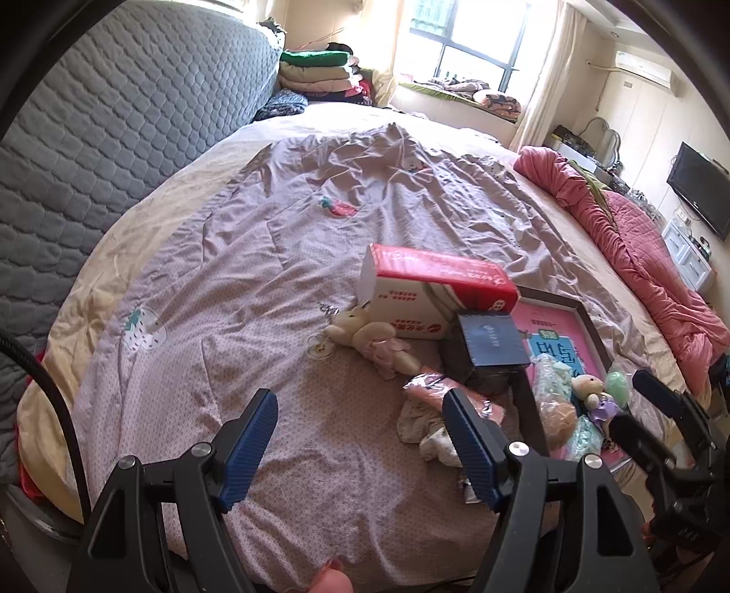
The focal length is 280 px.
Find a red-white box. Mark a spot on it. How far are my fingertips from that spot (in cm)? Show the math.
Where the fingertips would meet: at (361, 391), depth ≈ 13.1 cm
Red-white box: at (411, 289), depth ≈ 27.4 cm
Ahead = object depth − fingertip depth = 27.4 − 13.1 = 14.3 cm
Right of the fingertips ≈ 4.9 cm
Down from the fingertips ≈ -6.4 cm
Straight-line distance = √(ahead² + right² + down²) = √(14.3² + 4.9² + (-6.4)²) = 16.4 cm
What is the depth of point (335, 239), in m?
0.424
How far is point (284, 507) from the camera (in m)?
0.186
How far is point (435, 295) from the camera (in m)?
0.280
